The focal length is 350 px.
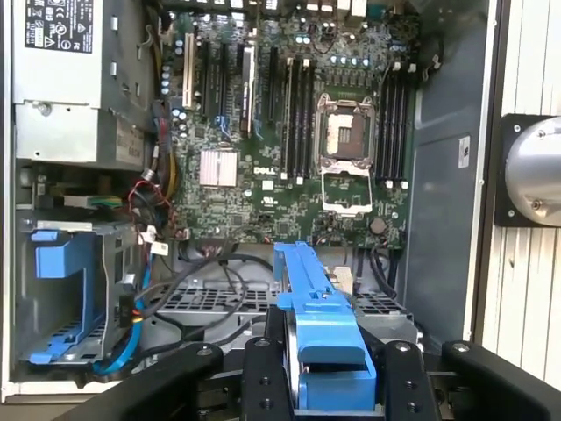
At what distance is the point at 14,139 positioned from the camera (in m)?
0.276

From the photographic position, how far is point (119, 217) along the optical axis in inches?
14.77

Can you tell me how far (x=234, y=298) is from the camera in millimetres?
420

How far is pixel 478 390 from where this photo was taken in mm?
101

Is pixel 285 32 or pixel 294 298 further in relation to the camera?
pixel 285 32

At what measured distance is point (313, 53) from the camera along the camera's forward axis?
0.437 meters

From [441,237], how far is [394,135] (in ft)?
0.494

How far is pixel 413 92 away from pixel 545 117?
0.204 metres

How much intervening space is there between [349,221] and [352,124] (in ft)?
0.412

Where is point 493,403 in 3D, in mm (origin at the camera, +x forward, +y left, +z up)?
(96, -59, -53)

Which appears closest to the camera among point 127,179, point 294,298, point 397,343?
point 397,343

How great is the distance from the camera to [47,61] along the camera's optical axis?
273 mm

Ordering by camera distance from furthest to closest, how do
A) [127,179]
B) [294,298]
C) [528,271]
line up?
[528,271] → [127,179] → [294,298]

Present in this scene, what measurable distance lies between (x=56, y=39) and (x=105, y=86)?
0.158ft

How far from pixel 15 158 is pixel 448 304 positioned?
416 millimetres

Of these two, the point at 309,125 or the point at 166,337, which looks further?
the point at 309,125

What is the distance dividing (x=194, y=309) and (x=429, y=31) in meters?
0.433

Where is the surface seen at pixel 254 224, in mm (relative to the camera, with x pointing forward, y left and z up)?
(447, 33, -11)

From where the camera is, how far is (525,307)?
1.689 feet

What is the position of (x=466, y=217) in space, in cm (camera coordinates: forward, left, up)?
(32.9, -17.8, -0.2)

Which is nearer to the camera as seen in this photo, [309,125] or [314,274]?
[314,274]

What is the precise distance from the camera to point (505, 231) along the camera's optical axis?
1.665 feet

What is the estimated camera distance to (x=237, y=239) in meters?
0.448
